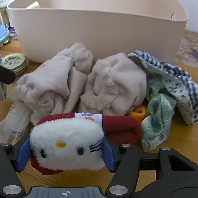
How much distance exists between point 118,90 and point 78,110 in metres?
0.065

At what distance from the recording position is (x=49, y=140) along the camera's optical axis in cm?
11.4

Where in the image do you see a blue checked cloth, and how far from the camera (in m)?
(171, 73), 0.213 m

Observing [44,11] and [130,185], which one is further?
[44,11]

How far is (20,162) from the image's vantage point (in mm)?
88

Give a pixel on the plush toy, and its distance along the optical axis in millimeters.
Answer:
(66, 147), 114 millimeters

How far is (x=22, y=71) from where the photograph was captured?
0.992 ft

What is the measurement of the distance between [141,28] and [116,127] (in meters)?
0.143

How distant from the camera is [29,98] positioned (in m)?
0.190

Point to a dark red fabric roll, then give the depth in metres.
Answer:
[120,126], 0.146 metres

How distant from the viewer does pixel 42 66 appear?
220 millimetres

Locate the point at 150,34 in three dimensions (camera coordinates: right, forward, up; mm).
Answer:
(72, 224, 84)

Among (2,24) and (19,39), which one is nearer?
(19,39)

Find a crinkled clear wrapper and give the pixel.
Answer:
[12, 124]

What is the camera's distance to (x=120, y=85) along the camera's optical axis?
0.190 meters

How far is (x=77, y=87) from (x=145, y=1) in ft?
0.924

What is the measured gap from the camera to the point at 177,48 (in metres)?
0.247

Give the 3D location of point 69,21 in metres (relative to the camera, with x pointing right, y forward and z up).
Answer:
(-0.037, 0.228, 0.107)

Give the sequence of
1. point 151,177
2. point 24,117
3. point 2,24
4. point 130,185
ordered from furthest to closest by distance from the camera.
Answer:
point 2,24 → point 24,117 → point 151,177 → point 130,185

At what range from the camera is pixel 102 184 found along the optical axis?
184 millimetres
